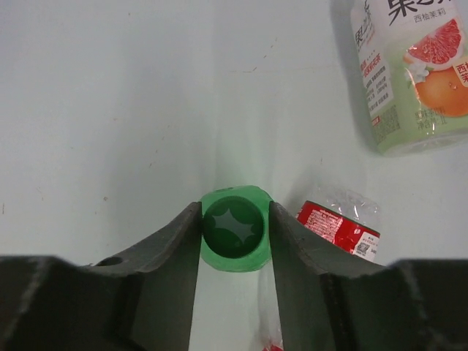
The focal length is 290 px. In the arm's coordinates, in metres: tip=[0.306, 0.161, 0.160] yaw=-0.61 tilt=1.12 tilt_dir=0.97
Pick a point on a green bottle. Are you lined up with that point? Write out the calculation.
Green bottle: pixel (236, 241)
Where the gripper would land if it went straight down: (234, 209)
Error right in the picture ≈ 0.001 m
Error up in the picture ≈ -0.017 m
Picture right, in the arm's axes = (cos(yaw), sin(yaw)) = (cos(-0.61), sin(-0.61)) = (0.820, -0.573)
Picture up, in the arm's axes = (-sin(yaw), cos(yaw)) = (0.573, 0.820)
Move = error right × picture right + error up × picture up = 0.001 × (0.820, -0.573) + (-0.017) × (0.573, 0.820) = (-0.009, -0.015) m
New position = tip + move = (0.306, 0.161) + (-0.009, -0.015) = (0.297, 0.146) m
Distance to move = √((-0.009)² + (-0.015)²) = 0.017 m
Lined up (within 0.02 m)? 0.017 < 0.02, so yes
